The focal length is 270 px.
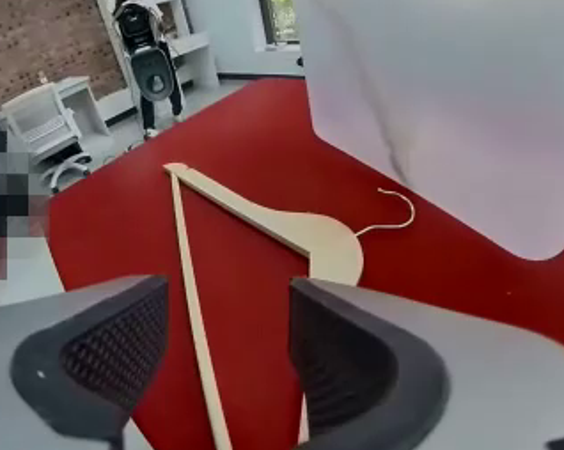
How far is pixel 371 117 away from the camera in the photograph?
0.263 m

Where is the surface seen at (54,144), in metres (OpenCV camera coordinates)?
(-1.773, -0.537, 1.573)

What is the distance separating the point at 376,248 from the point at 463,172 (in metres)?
0.097

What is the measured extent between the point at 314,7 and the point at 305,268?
0.262 metres

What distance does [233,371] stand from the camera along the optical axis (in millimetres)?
182

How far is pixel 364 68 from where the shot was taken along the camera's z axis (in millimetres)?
230

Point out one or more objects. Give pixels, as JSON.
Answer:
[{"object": "container", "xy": [476, 69]}]

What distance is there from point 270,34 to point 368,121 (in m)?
3.400

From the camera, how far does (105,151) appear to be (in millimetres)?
2204

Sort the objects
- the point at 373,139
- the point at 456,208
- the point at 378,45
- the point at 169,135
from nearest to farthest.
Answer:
the point at 378,45 < the point at 456,208 < the point at 373,139 < the point at 169,135

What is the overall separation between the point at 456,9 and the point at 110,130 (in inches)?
132.32

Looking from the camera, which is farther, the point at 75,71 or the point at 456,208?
the point at 75,71

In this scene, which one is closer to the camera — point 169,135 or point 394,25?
point 394,25

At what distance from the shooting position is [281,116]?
44.8 centimetres

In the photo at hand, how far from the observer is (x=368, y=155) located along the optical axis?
30.2cm

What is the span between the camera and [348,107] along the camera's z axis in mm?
285

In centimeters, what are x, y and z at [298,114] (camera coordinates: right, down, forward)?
(3.4, -19.0, 44.4)

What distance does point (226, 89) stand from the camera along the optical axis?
3.048 meters
